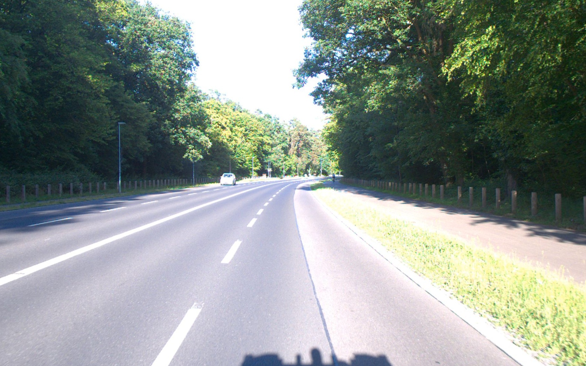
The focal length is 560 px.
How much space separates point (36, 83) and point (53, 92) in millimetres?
1116

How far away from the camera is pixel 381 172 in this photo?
56.5 meters

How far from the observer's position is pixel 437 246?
10.5 m

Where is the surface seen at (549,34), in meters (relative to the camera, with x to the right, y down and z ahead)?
(7.10, -3.91, 15.43)

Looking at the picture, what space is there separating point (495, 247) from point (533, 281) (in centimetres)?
467

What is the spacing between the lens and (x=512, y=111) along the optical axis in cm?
2046

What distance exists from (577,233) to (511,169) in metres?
10.1

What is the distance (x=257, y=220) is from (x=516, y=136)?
12250 mm

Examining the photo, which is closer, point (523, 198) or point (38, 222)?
point (38, 222)

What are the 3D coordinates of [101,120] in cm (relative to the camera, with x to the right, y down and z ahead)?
(-1357, -424, 3941)

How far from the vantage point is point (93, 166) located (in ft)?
154

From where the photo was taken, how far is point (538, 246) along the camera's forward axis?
38.6 ft

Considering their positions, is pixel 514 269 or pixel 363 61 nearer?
pixel 514 269

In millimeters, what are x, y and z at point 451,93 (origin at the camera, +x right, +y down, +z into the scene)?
(8932, -4837, 31481)

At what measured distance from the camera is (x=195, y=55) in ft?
220

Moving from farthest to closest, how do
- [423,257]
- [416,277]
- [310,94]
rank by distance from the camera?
[310,94]
[423,257]
[416,277]

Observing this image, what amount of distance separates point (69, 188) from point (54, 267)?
3118 cm

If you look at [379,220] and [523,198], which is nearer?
[379,220]

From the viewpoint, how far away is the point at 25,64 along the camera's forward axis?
32.3 metres

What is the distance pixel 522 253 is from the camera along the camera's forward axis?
35.1ft

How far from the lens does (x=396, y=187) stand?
43055 millimetres

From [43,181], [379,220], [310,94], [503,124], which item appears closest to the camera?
[379,220]

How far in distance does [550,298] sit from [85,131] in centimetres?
3780
